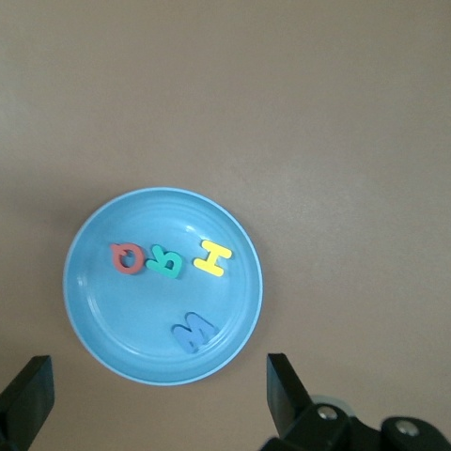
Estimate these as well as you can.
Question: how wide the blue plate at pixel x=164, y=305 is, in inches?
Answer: 7.7 inches

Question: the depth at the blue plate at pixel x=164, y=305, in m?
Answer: 0.378 metres

